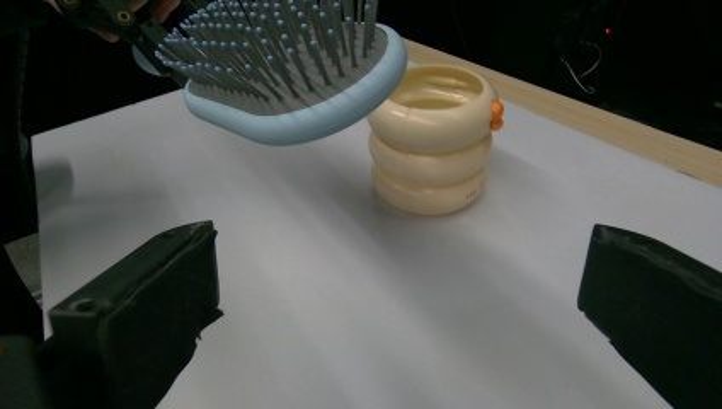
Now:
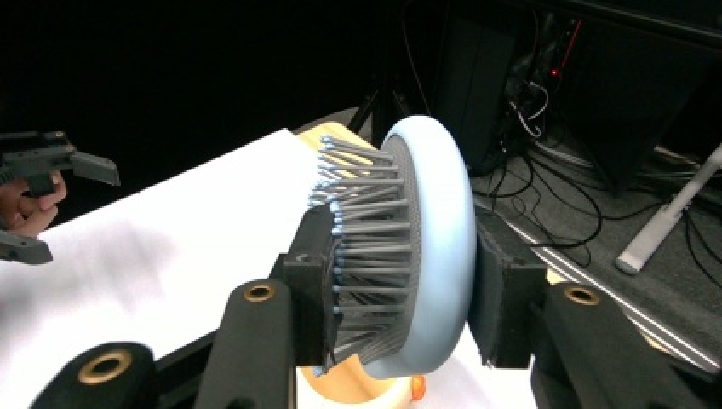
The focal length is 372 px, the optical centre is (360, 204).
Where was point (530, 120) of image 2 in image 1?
[583, 77]
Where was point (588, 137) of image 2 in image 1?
[647, 92]
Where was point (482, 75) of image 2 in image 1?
[531, 29]
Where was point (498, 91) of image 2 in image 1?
[547, 43]
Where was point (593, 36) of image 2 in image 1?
out of view
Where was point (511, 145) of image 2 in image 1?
hidden
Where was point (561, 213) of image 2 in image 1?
hidden
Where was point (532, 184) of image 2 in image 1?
hidden
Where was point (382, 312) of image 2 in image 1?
moved
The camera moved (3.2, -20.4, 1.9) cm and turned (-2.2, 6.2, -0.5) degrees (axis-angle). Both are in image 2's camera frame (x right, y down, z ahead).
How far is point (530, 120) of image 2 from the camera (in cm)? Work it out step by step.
In image 1: (583, 77)
Lens distortion: small
Without the rotation = (583, 77) rotated by (2.2, -6.2, 0.5) degrees = (535, 70)
Parallax in y = 70 - 120 = -50 px
Pixels from centre = 70 - 204 = -134 px
Depth = (focal length * move down - pixels from centre * move ahead) / parallax = (372 * (-20.4) - (-134) * 1.9) / (-50) = (-7588.8 - (-254.6)) / (-50) = -7334.2 / (-50) = 146.7 cm
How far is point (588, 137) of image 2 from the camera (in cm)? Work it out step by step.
In image 1: (647, 92)
Lens distortion: small
Without the rotation = (647, 92) rotated by (2.2, -6.2, 0.5) degrees = (591, 87)
Parallax in y = 87 - 137 = -50 px
Pixels from centre = 87 - 204 = -117 px
Depth = (focal length * move down - pixels from centre * move ahead) / parallax = (372 * (-20.4) - (-117) * 1.9) / (-50) = (-7588.8 - (-222.3)) / (-50) = -7366.5 / (-50) = 147.3 cm
